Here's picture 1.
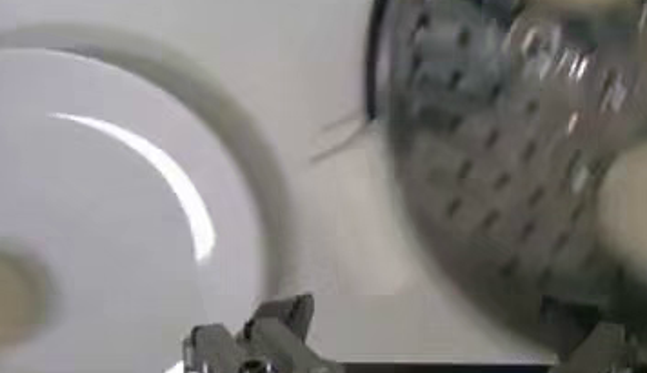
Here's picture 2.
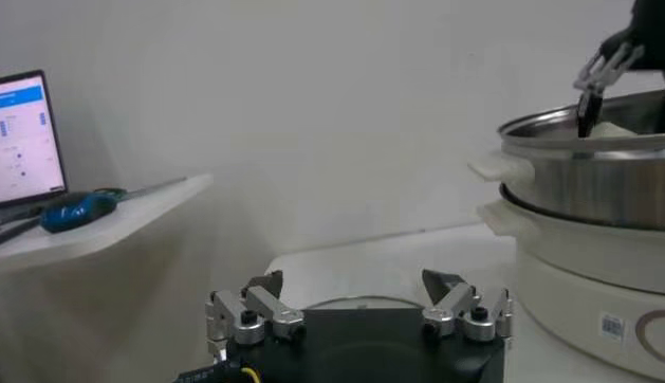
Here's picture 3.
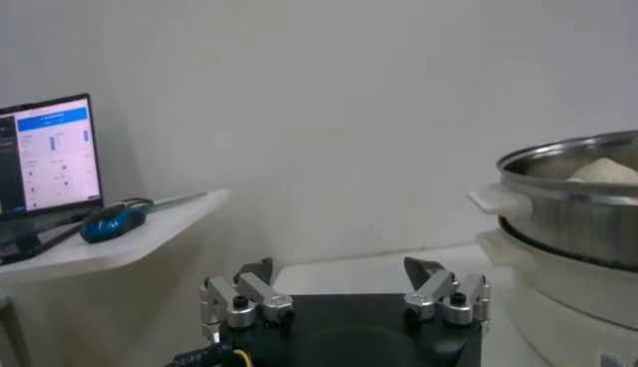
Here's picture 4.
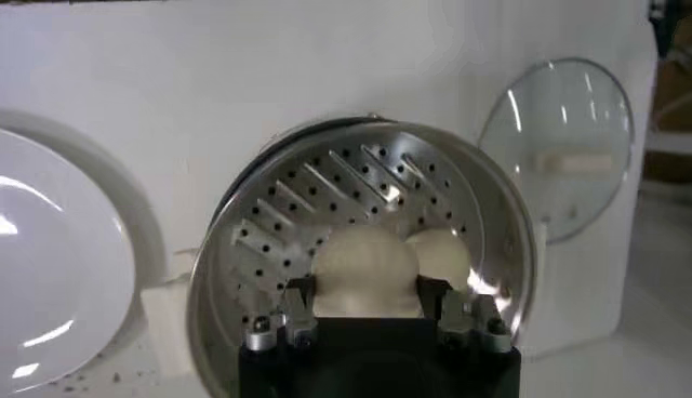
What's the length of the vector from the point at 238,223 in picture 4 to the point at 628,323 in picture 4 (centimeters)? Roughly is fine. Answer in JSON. {"estimate_cm": 82}
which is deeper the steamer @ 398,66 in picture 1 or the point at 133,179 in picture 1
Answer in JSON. {"estimate": "point at 133,179 in picture 1"}
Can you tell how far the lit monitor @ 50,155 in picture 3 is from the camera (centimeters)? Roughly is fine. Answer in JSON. {"estimate_cm": 70}
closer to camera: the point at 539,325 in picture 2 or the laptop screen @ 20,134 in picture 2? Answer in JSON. {"estimate": "point at 539,325 in picture 2"}
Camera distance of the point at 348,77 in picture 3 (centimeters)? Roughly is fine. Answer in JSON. {"estimate_cm": 66}
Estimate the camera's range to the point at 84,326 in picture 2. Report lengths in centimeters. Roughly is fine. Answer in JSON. {"estimate_cm": 86}
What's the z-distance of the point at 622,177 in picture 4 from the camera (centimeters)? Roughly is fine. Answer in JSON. {"estimate_cm": 59}
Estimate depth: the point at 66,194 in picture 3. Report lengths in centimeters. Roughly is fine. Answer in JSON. {"estimate_cm": 69}
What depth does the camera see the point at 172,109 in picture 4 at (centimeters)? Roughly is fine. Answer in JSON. {"estimate_cm": 41}
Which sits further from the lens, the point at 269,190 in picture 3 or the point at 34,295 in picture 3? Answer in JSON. {"estimate": "point at 34,295 in picture 3"}
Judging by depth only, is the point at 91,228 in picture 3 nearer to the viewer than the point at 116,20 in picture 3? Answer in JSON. {"estimate": true}
